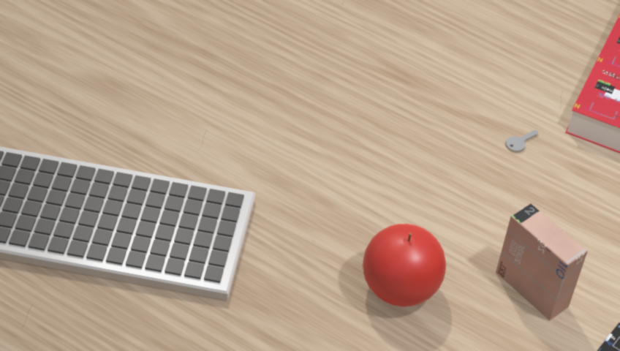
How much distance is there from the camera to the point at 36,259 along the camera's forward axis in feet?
4.48

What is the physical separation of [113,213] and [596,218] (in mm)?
487

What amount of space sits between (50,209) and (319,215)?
26.6 cm

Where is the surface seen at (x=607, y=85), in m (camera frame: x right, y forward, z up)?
(0.319, 1.544, 0.096)

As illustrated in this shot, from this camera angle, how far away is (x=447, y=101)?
61.48 inches

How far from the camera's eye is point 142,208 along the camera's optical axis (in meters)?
1.41

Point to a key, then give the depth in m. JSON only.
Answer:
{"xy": [519, 142], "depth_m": 1.523}

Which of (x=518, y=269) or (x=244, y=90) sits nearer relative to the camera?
(x=518, y=269)

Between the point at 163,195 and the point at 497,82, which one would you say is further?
the point at 497,82

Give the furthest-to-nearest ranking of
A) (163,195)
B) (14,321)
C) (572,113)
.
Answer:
(572,113) > (163,195) > (14,321)

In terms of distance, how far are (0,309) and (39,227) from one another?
0.301ft

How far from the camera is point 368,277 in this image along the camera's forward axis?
4.409 ft

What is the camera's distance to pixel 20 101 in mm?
1518

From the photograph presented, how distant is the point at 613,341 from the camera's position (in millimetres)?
1346

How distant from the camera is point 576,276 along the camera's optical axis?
1.34 metres

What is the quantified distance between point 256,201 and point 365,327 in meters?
0.18

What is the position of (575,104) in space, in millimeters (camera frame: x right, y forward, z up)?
(280, 1522, 75)

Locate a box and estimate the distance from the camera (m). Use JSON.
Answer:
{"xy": [540, 261], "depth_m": 1.339}

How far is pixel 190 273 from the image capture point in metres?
1.36
